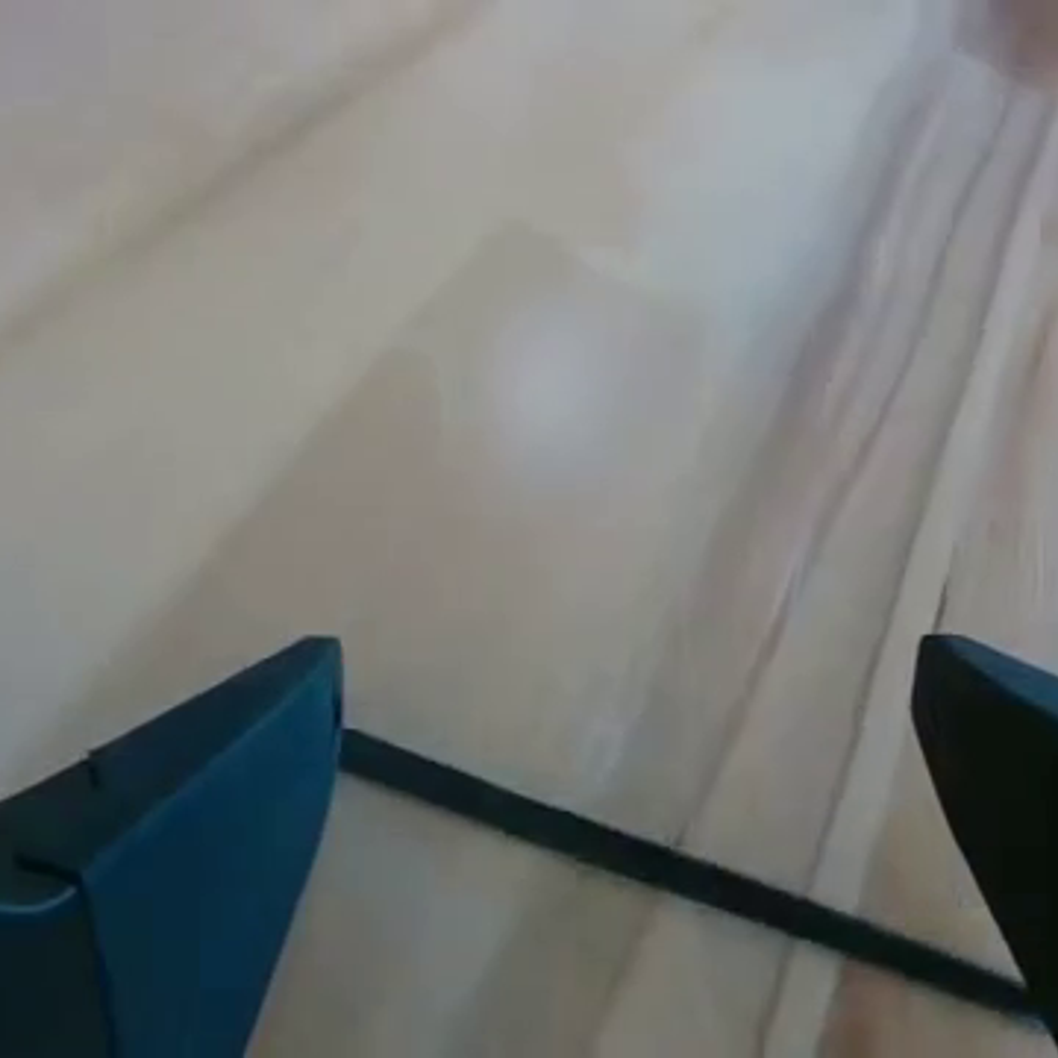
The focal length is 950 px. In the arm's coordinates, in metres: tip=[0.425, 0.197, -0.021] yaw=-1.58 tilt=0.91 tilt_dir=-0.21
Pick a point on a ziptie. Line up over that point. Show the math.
Ziptie: at (662, 862)
Going straight down, the gripper lands at: (633, 730)
Error right in the picture ≈ 0.003 m
Error up in the picture ≈ -0.017 m
Picture right, in the arm's axes = (cos(yaw), sin(yaw)) = (cos(-1.58), sin(-1.58)) = (-0.009, -1.000)
Picture up, in the arm's axes = (-sin(yaw), cos(yaw)) = (1.000, -0.009)
Move = error right × picture right + error up × picture up = 0.003 × (-0.009, -1.000) + (-0.017) × (1.000, -0.009) = (-0.017, -0.003) m
New position = tip + move = (0.425, 0.197) + (-0.017, -0.003) = (0.408, 0.194) m
Length of the move = √((-0.017)² + (-0.003)²) = 0.017 m
Already lined up (within 0.02 m)? 0.017 < 0.02, so yes
